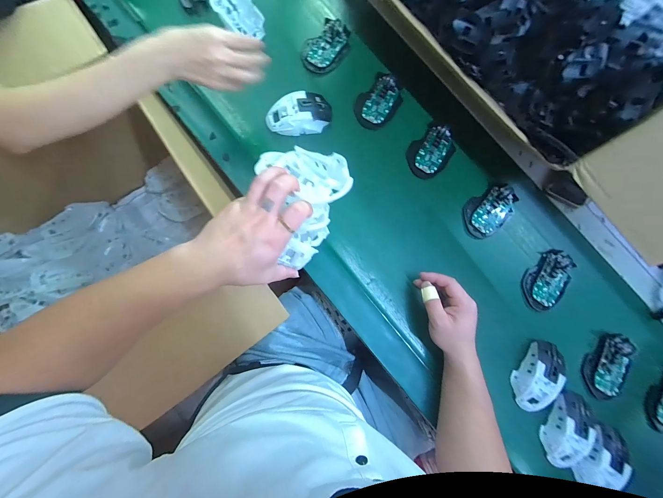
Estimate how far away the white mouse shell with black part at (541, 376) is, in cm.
46.4
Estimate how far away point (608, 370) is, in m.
0.478
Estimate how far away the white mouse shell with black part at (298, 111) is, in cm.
50.8
